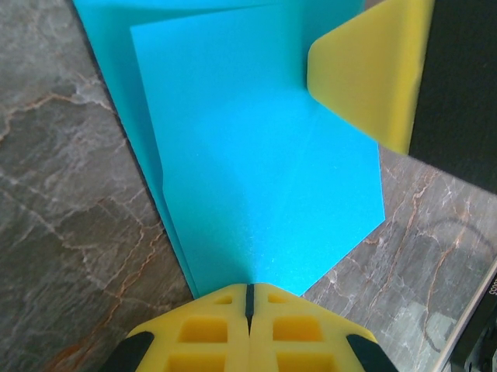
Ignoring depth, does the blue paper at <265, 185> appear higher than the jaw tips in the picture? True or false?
True.
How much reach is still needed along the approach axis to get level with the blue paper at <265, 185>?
1.4 centimetres or so.
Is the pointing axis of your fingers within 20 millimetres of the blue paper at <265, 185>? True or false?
False
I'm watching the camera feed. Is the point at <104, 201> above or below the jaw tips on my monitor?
The point at <104, 201> appears above the jaw tips in the picture.
